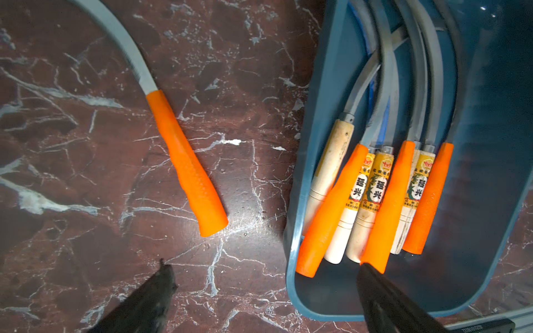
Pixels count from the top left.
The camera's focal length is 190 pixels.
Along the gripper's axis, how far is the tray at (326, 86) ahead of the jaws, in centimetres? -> around 8.4 centimetres
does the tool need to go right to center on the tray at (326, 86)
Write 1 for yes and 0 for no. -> 1
